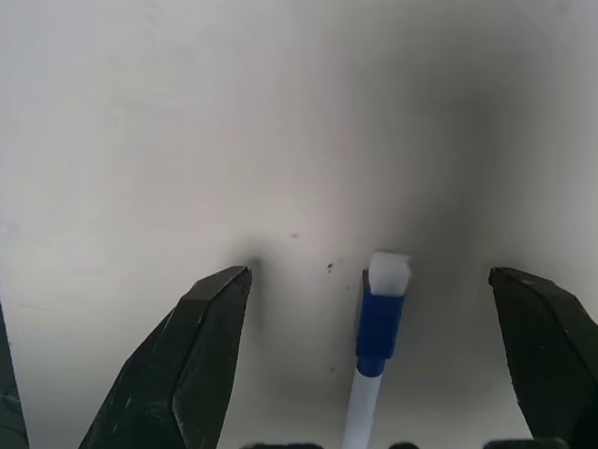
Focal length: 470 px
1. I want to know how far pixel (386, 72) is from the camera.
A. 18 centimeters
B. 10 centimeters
B
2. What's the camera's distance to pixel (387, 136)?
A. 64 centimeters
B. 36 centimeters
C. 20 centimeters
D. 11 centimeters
D
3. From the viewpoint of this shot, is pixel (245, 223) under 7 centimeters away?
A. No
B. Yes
A
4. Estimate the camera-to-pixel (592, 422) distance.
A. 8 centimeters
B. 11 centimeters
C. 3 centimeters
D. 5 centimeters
A
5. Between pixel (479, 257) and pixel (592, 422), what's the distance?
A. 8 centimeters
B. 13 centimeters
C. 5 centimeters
C
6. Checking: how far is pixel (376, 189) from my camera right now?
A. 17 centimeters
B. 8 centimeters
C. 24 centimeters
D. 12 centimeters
D
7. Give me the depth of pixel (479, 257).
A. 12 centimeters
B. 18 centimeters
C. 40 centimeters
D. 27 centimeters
A
